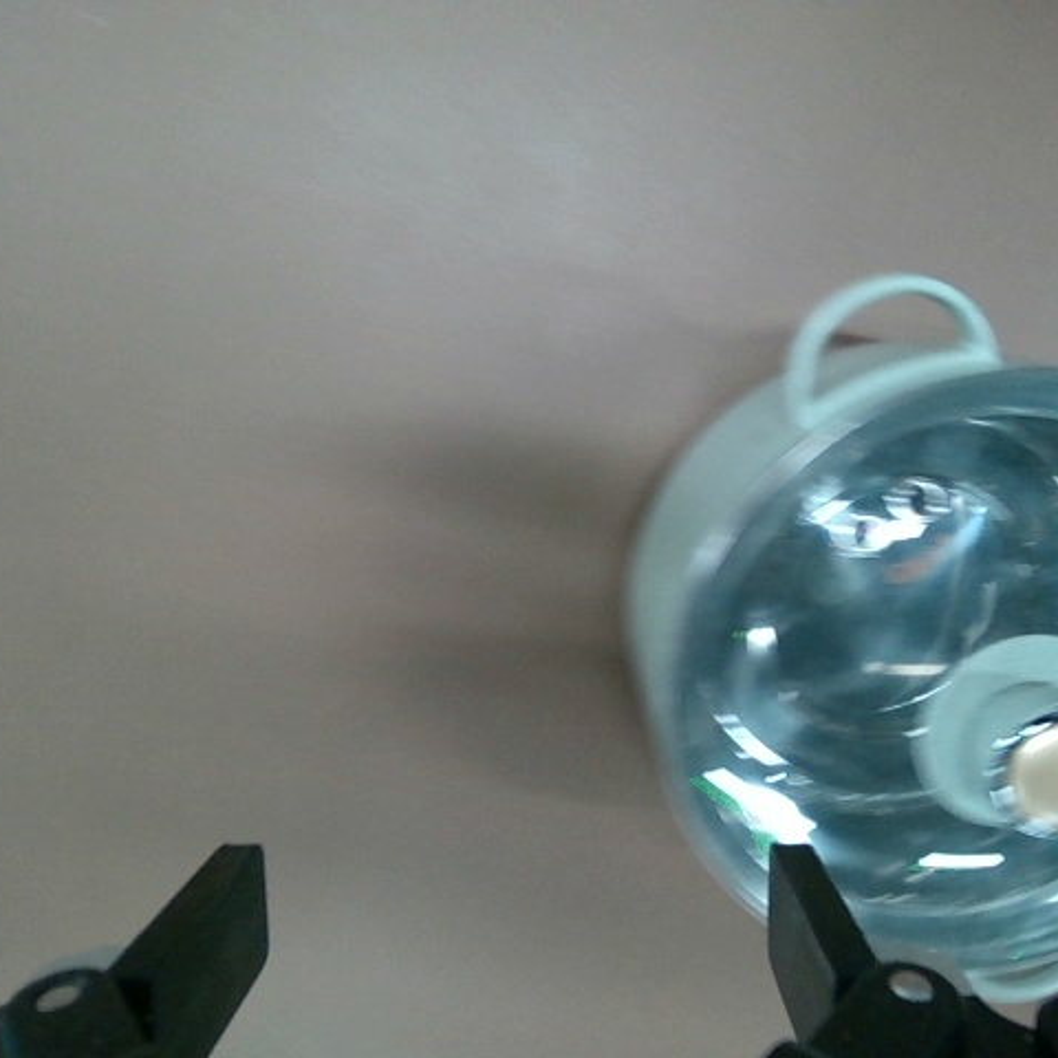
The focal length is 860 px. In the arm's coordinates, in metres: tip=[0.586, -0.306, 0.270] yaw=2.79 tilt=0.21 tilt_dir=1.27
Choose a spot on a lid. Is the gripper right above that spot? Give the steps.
Lid: at (975, 662)
Where the gripper would land: (544, 503)
Error right in the picture ≈ 0.143 m
Error up in the picture ≈ -0.016 m
Picture right, in the arm's axes = (cos(yaw), sin(yaw)) = (cos(2.79), sin(2.79)) = (-0.939, 0.344)
Picture up, in the arm's axes = (-sin(yaw), cos(yaw)) = (-0.344, -0.939)
Move = error right × picture right + error up × picture up = 0.143 × (-0.939, 0.344) + (-0.016) × (-0.344, -0.939) = (-0.129, 0.064) m
New position = tip + move = (0.586, -0.306) + (-0.129, 0.064) = (0.457, -0.242) m
Distance to move = √((-0.129)² + 0.064²) = 0.144 m
Lined up (within 0.02 m)? 0.144 ≥ 0.02, so no
